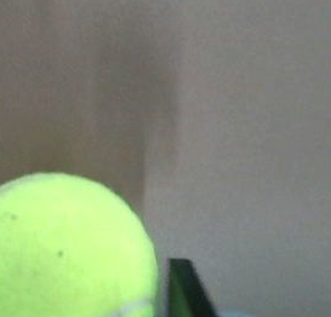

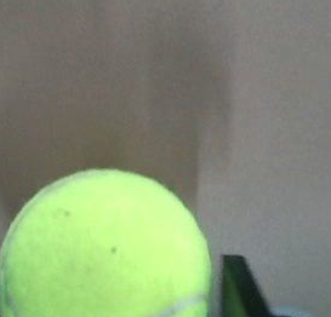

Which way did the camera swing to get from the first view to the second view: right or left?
left

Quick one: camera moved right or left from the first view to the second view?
left

